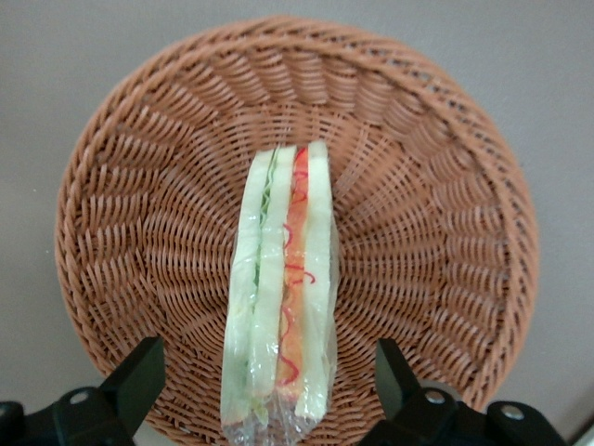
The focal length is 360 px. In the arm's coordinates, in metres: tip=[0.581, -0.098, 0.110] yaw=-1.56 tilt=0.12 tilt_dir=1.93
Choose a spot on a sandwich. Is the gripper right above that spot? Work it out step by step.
Sandwich: at (281, 297)
Where the gripper would land: (272, 343)
Offset right in the image ≈ 0.003 m
Offset up in the image ≈ 0.019 m
Image right, in the arm's axes = (cos(yaw), sin(yaw)) = (cos(-1.56), sin(-1.56)) = (0.011, -1.000)
Image up, in the arm's axes = (-sin(yaw), cos(yaw)) = (1.000, 0.011)
Move = offset right × image right + offset up × image up = 0.003 × (0.011, -1.000) + 0.019 × (1.000, 0.011) = (0.019, -0.003) m
Target = tip + move = (0.581, -0.098) + (0.019, -0.003) = (0.600, -0.101) m
Distance to move = √(0.019² + (-0.003)²) = 0.019 m
Lined up (within 0.02 m)? 0.019 < 0.02, so yes
